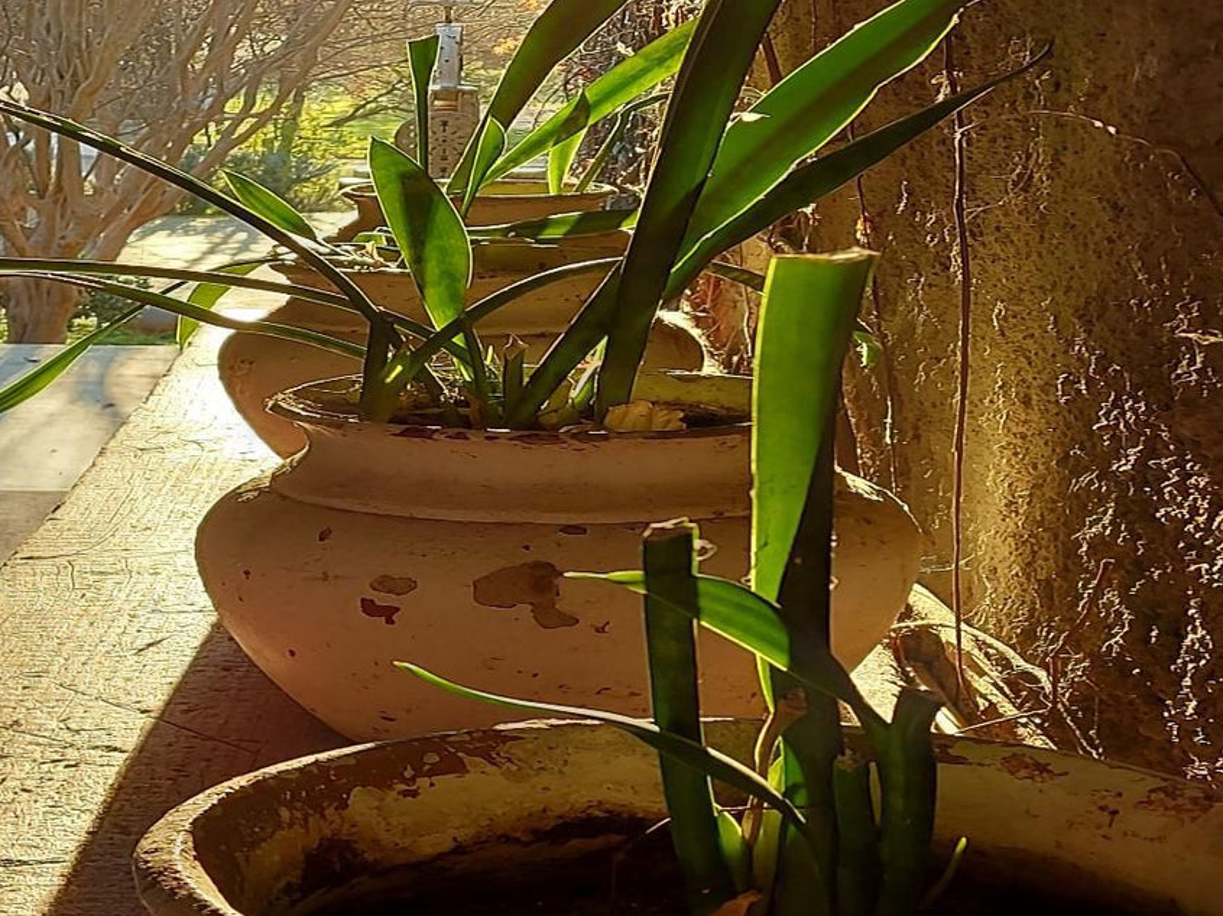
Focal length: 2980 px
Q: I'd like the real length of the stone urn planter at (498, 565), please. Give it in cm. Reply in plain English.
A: Tip to tip, the stone urn planter at (498, 565) measures about 42.8 centimetres.
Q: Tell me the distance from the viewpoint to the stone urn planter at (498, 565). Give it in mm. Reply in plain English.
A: Seen from the camera, the stone urn planter at (498, 565) lies at a depth of 1745 millimetres.
